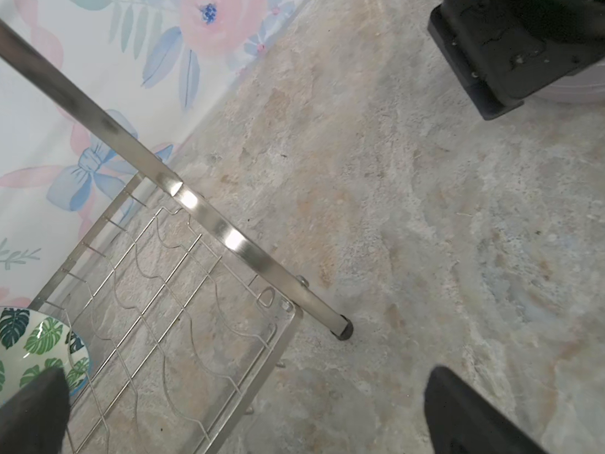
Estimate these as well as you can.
Question: Fingertips to the dish rack at pixel column 183, row 308, what's the distance? [metres] A rough figure will do.
Answer: 0.30 metres.

